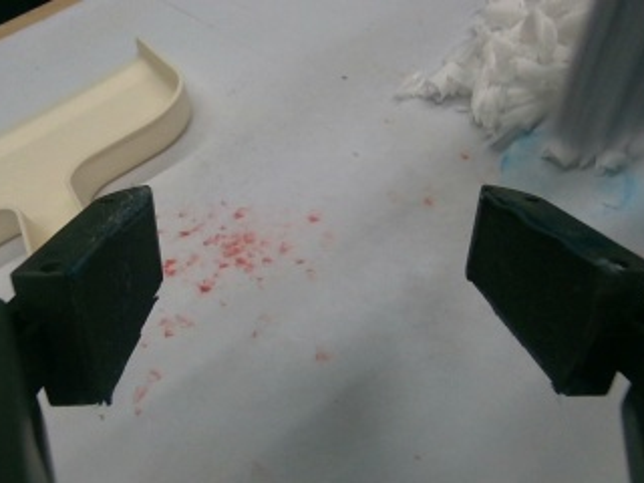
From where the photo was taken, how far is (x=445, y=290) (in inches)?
5.98

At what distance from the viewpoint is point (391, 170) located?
7.42 inches

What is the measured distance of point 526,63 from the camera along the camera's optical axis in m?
0.218

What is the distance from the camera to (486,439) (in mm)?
123

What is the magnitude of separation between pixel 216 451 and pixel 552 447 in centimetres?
9.4

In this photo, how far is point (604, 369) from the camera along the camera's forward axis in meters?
0.079

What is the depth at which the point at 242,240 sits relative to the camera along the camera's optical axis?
0.176 meters

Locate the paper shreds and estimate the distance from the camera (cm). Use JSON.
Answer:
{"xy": [510, 61], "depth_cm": 22.0}

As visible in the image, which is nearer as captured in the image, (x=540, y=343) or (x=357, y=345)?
(x=540, y=343)

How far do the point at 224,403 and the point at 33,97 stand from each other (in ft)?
0.839

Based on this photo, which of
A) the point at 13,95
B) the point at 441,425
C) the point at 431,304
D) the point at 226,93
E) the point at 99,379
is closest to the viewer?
the point at 99,379

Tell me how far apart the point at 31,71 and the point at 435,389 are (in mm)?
335

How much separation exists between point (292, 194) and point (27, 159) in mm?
158

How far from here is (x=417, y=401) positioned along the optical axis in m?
0.131

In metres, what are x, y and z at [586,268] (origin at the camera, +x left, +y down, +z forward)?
(-0.043, 0.004, 0.075)

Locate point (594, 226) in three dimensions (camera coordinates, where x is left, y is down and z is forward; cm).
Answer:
(-9.5, -0.5, 15.9)

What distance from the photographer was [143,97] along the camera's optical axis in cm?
24.7

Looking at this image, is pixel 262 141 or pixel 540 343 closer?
pixel 540 343
